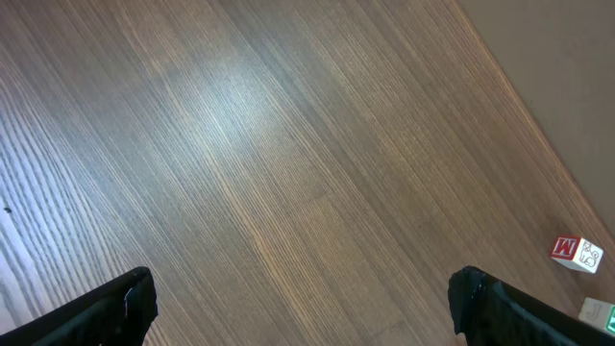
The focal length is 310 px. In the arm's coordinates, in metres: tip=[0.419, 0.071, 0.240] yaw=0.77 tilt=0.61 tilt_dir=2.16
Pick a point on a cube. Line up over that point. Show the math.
Cube: pixel (575, 253)
Going straight down, the gripper lands at: (277, 237)
Error right in the image ≈ 0.332 m
Error up in the image ≈ -0.015 m
Image right, in the arm's axes = (cos(yaw), sin(yaw)) = (cos(0.77), sin(0.77)) = (0.718, 0.696)
Image up, in the arm's axes = (-sin(yaw), cos(yaw)) = (-0.696, 0.718)
Move = error right * image right + error up * image up = 0.332 * (0.718, 0.696) + (-0.015) * (-0.696, 0.718) = (0.249, 0.220) m
New position = tip + move = (0.419, 0.071) + (0.249, 0.220) = (0.668, 0.291) m
Distance to move = sqrt(0.249^2 + 0.220^2) = 0.332 m
Lined up before moving (within 0.02 m)? 0.332 >= 0.02, so no
